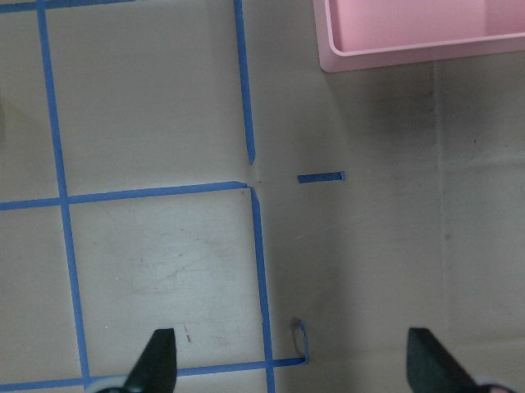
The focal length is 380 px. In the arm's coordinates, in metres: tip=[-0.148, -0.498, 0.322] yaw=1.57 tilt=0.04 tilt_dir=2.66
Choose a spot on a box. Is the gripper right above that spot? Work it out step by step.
Box: at (410, 56)
Going straight down, the gripper lands at: (269, 224)
Gap right in the image ≈ 0.156 m
Gap up in the image ≈ 0.193 m
Image right, in the arm's axes = (cos(yaw), sin(yaw)) = (cos(1.57), sin(1.57)) = (0.001, 1.000)
Image up, in the arm's axes = (-sin(yaw), cos(yaw)) = (-1.000, 0.001)
Move = gap right × image right + gap up × image up = 0.156 × (0.001, 1.000) + 0.193 × (-1.000, 0.001) = (-0.193, 0.156) m
New position = tip + move = (-0.148, -0.498) + (-0.193, 0.156) = (-0.341, -0.342) m
Length of the move = √((-0.193)² + 0.156²) = 0.248 m
Lined up (within 0.02 m)? 0.248 ≥ 0.02, so no
